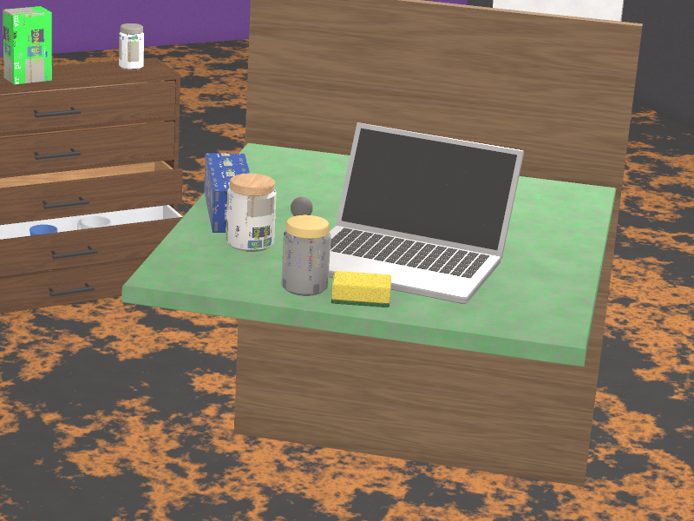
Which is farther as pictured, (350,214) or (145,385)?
(145,385)

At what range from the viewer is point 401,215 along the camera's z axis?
2929 mm

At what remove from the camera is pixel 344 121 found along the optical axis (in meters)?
3.36

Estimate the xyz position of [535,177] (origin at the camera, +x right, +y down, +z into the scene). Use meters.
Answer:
(0.368, -0.162, 3.322)

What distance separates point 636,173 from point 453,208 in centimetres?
267.5

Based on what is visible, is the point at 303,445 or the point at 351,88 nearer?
the point at 351,88

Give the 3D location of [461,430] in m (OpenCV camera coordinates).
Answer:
(0.238, 0.354, 3.551)

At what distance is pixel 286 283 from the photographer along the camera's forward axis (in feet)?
8.85

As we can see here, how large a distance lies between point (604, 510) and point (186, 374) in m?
1.03

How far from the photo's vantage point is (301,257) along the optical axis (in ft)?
8.75

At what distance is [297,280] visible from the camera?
105.59 inches

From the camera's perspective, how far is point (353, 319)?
8.633 feet

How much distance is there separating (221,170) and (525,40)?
0.66 meters

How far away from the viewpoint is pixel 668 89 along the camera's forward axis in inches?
238.02

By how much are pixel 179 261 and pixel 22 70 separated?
1.47 m

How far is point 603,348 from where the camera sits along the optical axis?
13.742ft

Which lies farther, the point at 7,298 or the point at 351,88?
the point at 7,298
